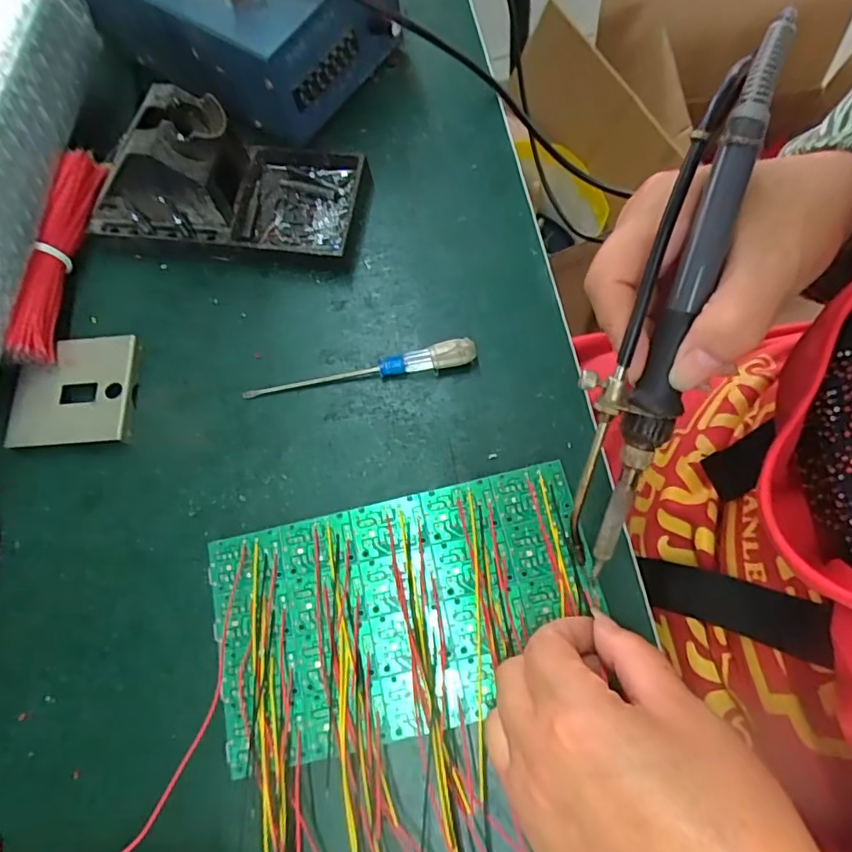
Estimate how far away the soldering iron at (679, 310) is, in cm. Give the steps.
Edge pixels: (765, 35), (597, 575)
True size across the line of sight ≈ 21.0 cm
Size in the image = √((765 - 597)² + (575 - 35)²) = 566 px
Focal length ≈ 570 px
Depth = focal length · true size / size in the image = 570 · 21.0 / 566 = 21.1 cm
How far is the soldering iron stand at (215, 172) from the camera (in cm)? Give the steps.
Edge pixels: (112, 155), (354, 217)
True size across the line of sight ≈ 14.3 cm
Size in the image = √((354 - 112)² + (217 - 155)²) = 250 px
Depth = focal length · true size / size in the image = 570 · 14.3 / 250 = 32.6 cm
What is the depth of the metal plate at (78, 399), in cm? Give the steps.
Edge pixels: (14, 390), (132, 389)
True size across the line of sight ≈ 6.6 cm
Size in the image = √((132 - 14)² + (390 - 389)²) = 118 px
Depth = focal length · true size / size in the image = 570 · 6.6 / 118 = 31.9 cm
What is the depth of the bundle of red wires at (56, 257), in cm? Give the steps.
Edge pixels: (86, 151), (26, 362)
True size across the line of sight ≈ 12.7 cm
Size in the image = √((86 - 26)² + (362 - 151)²) = 219 px
Depth = focal length · true size / size in the image = 570 · 12.7 / 219 = 33.1 cm
